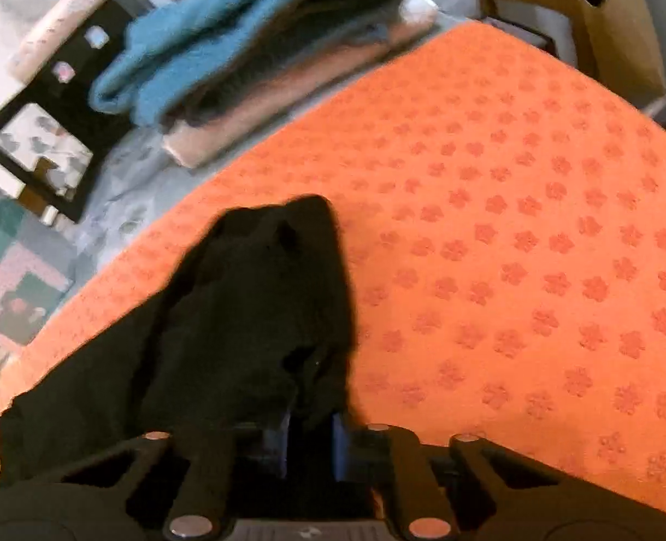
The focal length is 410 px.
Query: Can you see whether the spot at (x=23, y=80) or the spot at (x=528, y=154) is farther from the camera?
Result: The spot at (x=23, y=80), it's more distant.
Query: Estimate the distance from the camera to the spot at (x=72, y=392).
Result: 27 cm or so.
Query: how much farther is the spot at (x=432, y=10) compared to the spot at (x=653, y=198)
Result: The spot at (x=432, y=10) is 18 cm farther back.
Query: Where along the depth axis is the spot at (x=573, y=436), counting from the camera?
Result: Depth: 12 cm.
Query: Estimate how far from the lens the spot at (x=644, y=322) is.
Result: The camera is 12 cm from the spot at (x=644, y=322).
